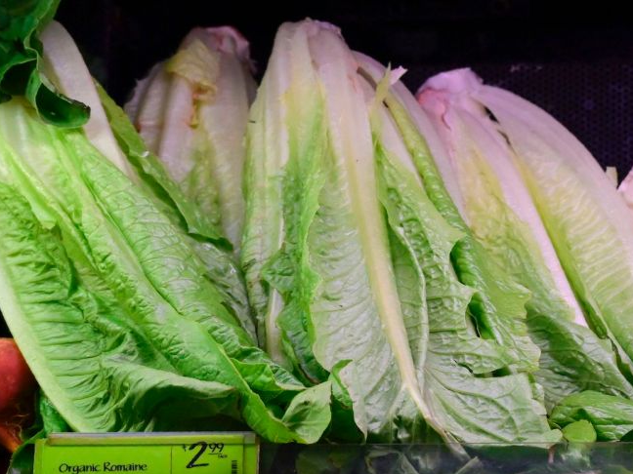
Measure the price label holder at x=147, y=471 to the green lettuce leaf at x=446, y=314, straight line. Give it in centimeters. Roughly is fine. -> Estimated: 25 centimeters.
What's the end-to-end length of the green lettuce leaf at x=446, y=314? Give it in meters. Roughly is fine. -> 0.26 meters.
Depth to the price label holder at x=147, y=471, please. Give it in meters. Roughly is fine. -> 0.96 meters.
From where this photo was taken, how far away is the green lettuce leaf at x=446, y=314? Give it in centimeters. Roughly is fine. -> Depth: 110 centimeters.
